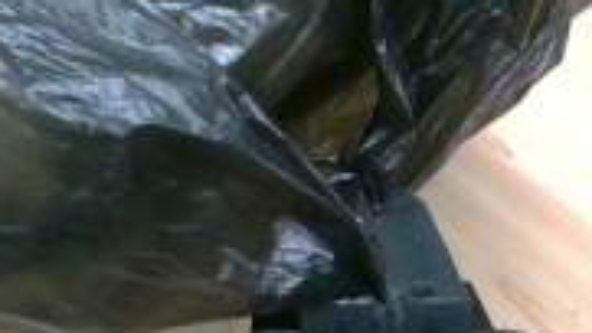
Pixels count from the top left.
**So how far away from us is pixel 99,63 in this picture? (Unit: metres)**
About 0.087 metres

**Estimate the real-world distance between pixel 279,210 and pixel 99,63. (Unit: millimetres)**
About 28 millimetres

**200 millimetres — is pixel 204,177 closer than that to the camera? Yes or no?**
Yes

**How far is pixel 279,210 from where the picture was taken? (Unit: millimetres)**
About 90 millimetres

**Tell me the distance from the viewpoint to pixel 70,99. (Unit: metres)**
About 0.085 metres

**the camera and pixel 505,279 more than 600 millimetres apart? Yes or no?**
No

